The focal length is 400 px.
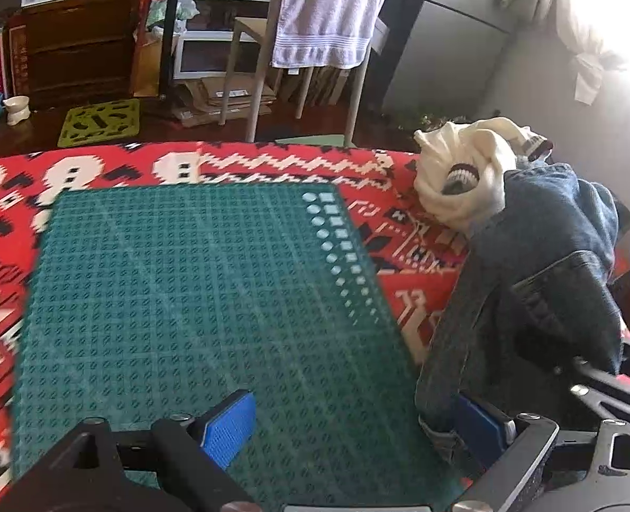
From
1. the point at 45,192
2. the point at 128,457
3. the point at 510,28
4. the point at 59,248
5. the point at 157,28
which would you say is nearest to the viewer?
the point at 128,457

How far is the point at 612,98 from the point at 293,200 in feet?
5.017

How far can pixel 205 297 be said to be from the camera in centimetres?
28.9

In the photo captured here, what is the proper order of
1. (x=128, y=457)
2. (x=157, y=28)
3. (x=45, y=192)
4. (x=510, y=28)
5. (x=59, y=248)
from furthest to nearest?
1. (x=510, y=28)
2. (x=157, y=28)
3. (x=45, y=192)
4. (x=59, y=248)
5. (x=128, y=457)

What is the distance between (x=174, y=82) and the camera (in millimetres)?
1560

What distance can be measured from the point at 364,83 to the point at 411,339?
168.6 centimetres

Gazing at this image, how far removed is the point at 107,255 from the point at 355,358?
0.216 m

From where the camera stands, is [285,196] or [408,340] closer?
[408,340]

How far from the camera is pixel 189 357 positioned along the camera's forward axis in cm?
25.1

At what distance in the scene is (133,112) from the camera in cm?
128.5

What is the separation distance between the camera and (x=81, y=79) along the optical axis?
1.332 m

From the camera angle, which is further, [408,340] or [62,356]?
[408,340]

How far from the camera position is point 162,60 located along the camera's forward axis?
4.348ft

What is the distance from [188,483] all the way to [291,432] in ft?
0.583

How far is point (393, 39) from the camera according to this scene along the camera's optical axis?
1544 millimetres

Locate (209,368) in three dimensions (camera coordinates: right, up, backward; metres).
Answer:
(-0.071, -0.073, -0.249)

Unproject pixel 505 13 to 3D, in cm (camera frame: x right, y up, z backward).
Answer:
(83.6, 117.5, -143.2)

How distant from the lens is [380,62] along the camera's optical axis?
5.360ft

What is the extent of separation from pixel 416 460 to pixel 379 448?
28 mm

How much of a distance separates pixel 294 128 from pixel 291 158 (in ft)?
3.640

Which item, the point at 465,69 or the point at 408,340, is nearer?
the point at 408,340

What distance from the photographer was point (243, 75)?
160.9cm

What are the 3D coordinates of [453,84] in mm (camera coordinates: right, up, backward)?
(640, 852, -1709)
